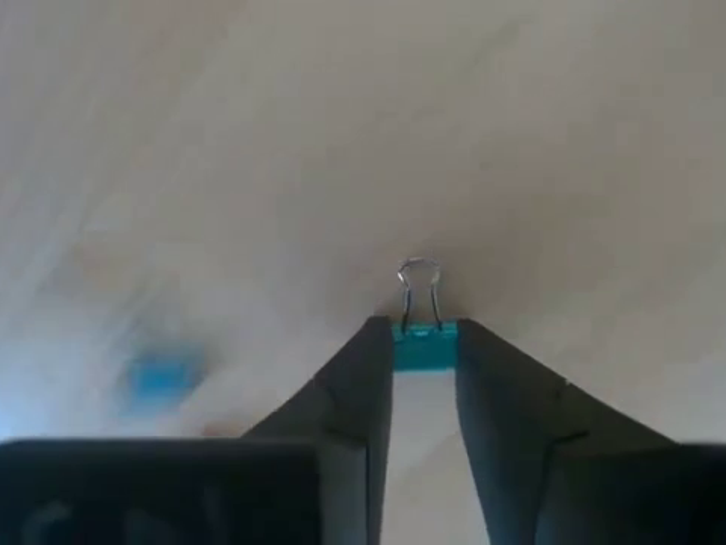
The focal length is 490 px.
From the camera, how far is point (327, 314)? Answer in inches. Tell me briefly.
The range from the camera to point (327, 314) is 4.4 inches.
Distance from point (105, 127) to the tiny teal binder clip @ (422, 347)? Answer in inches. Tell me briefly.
Measured in 3D, the distance from the tiny teal binder clip @ (422, 347) to point (105, 127) is 3.1 inches.
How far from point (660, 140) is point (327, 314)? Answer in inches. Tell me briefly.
A string stretched from point (327, 314) to point (660, 140) would measure 3.1 inches.
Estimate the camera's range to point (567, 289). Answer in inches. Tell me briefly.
The estimated depth of point (567, 289) from the camera is 4.4 inches.
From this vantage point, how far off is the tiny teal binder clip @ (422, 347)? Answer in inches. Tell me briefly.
Along the camera's viewing axis, the tiny teal binder clip @ (422, 347) is 4.3 inches out.
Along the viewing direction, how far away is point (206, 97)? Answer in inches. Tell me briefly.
Looking through the camera, point (206, 97) is about 3.8 inches away.
